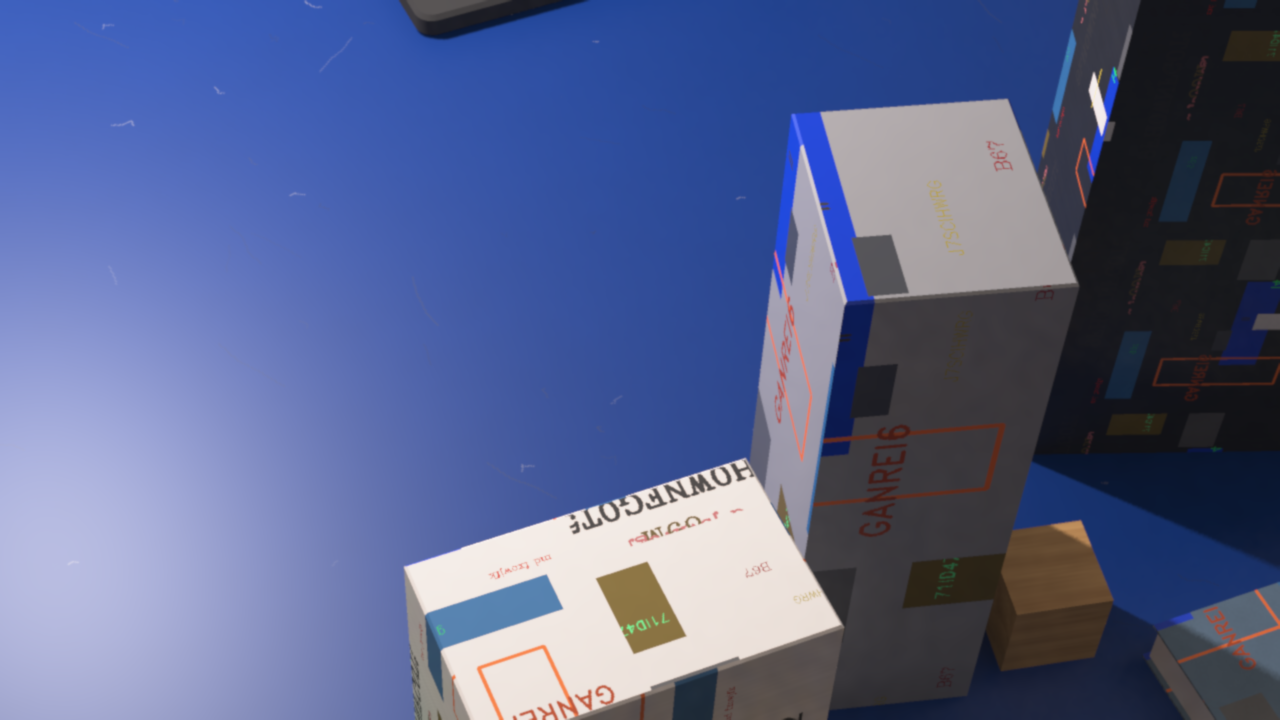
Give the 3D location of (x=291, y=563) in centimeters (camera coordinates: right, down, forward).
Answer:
(-12.7, 7.4, 79.7)

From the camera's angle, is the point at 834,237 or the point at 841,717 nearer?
the point at 834,237

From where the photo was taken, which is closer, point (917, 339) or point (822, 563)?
point (917, 339)

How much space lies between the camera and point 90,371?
854mm

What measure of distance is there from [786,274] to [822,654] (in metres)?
0.136

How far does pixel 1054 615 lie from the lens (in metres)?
0.756

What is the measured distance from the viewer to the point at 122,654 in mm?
768

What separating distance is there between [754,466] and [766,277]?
14.9 cm

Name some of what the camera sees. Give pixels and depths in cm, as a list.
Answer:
- box (908,377): 63.1 cm

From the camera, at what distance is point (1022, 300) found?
61.3 centimetres

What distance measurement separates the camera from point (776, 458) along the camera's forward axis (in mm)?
726

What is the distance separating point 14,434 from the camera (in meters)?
0.831

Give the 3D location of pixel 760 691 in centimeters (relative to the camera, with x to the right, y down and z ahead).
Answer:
(3.3, 9.1, 60.0)

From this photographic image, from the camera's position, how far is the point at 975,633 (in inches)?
29.11

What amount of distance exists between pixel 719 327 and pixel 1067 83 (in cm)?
18.6

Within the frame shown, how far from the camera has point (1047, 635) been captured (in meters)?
0.765

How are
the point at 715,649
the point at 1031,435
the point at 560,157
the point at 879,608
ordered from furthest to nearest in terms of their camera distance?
the point at 560,157
the point at 879,608
the point at 1031,435
the point at 715,649

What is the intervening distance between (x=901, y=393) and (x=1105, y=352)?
0.189 m
